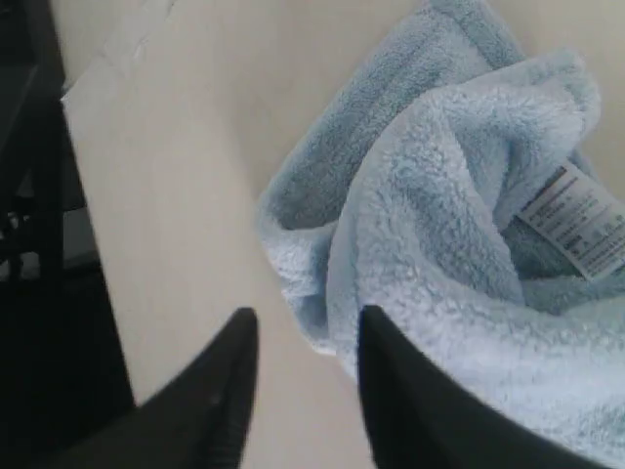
Question: Can you tell me which is farther away, the pale wood table at 176,195 or the spot at 599,199? Answer in JSON.
Answer: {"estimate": "pale wood table at 176,195"}

Question: For this image, determine the depth of the spot at 604,433. Report lengths in cm. Answer in JSON.
Answer: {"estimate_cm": 17.6}

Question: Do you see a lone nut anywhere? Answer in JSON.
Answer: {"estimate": false}

